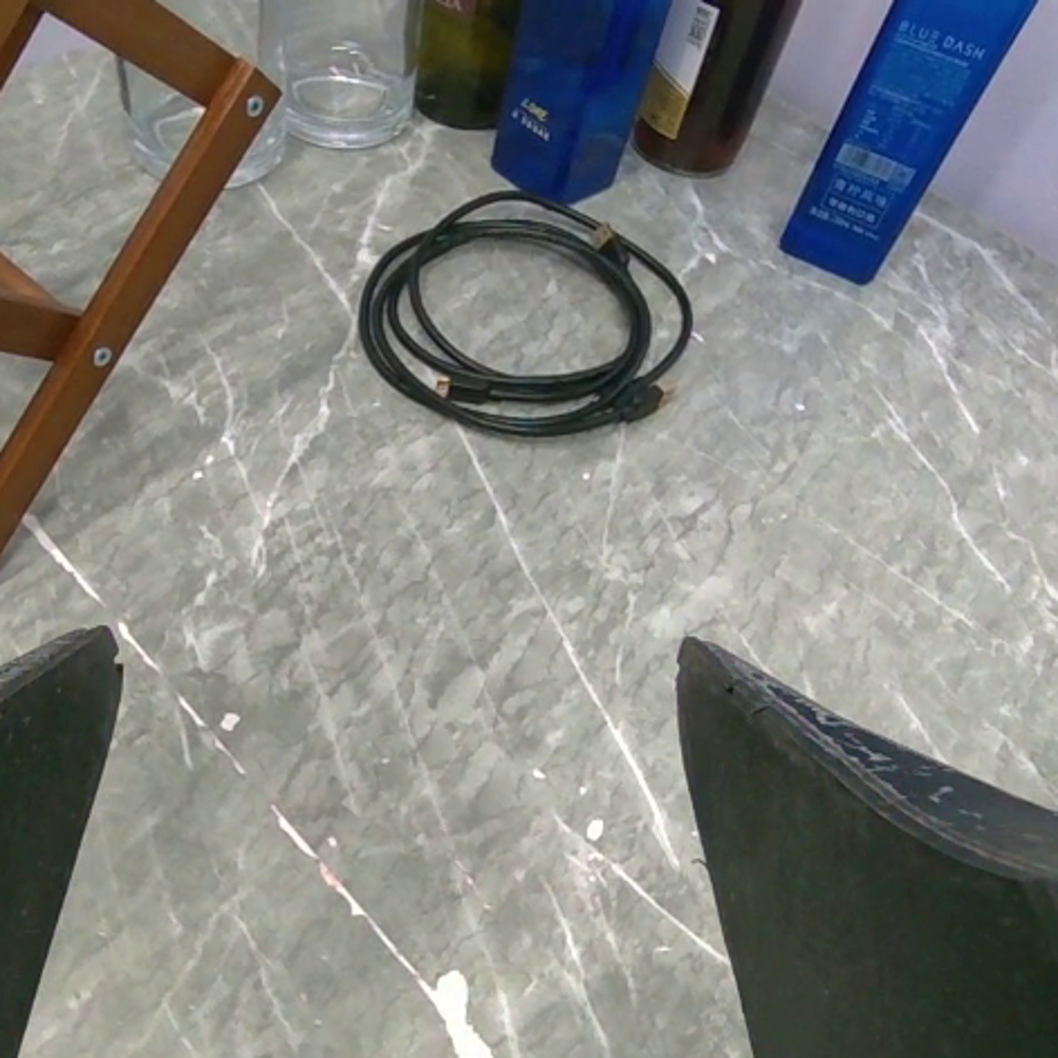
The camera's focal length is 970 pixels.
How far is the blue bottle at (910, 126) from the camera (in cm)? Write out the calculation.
Real size: about 5.8 cm
Opposite edges: (852, 92), (948, 149)
Apparent size = sqrt((948 - 852)^2 + (149 - 92)^2) = 112 px
Distance = focal length * real size / apparent size = 970 * 5.8 / 112 = 50.2 cm
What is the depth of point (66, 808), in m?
0.13
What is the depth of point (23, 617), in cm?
38.2
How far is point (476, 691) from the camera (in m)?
0.39
